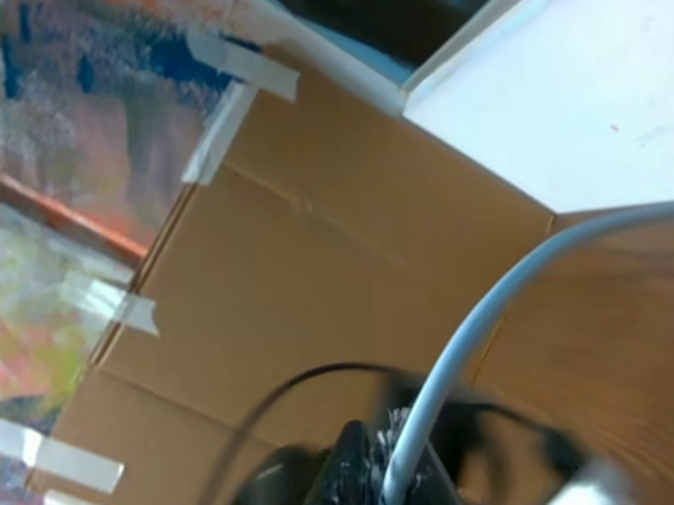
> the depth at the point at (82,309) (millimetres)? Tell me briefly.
The point at (82,309) lies at roughly 868 mm from the camera.
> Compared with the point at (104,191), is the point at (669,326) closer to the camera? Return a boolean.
True
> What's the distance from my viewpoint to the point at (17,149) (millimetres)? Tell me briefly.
From the viewpoint of this photo, the point at (17,149) is 845 mm away.
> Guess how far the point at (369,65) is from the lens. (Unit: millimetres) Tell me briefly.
The point at (369,65) lies at roughly 935 mm from the camera.
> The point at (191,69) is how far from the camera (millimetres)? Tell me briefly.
The point at (191,69) is at a depth of 885 mm.
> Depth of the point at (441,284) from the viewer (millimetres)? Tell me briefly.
From the lens, the point at (441,284) is about 979 mm away.
